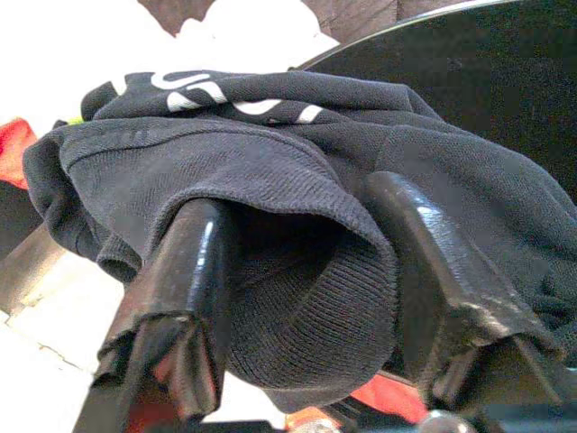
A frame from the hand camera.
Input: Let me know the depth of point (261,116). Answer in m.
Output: 0.138 meters from the camera.
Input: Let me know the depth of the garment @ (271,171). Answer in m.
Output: 0.089 meters from the camera.
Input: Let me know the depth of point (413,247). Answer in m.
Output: 0.070 meters from the camera.
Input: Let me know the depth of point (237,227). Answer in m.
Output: 0.087 meters from the camera.
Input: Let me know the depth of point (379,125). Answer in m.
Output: 0.132 meters from the camera.
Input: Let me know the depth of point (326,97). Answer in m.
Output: 0.140 meters from the camera.
